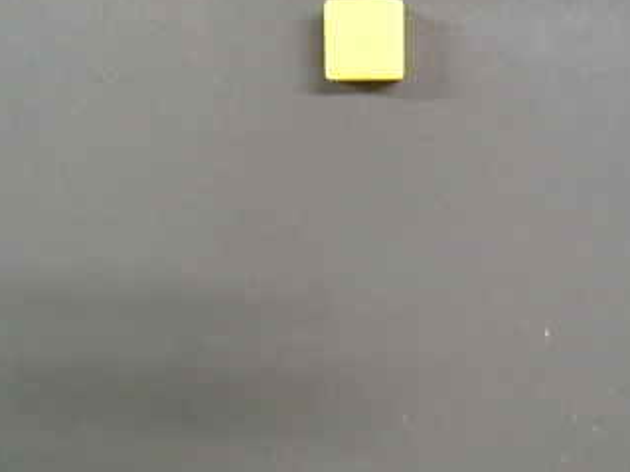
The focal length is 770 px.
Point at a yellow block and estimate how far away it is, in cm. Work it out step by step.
Pixel: (364, 28)
Edge pixels: (324, 40), (403, 40)
Size in the image = 403 − 324 = 79 px
Actual size ≈ 5.0 cm
Depth = focal length × actual size / size in the image = 770 × 5.0 / 79 = 48.7 cm
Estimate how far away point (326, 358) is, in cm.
57.5
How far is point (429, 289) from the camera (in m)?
0.562
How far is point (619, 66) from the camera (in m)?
0.529
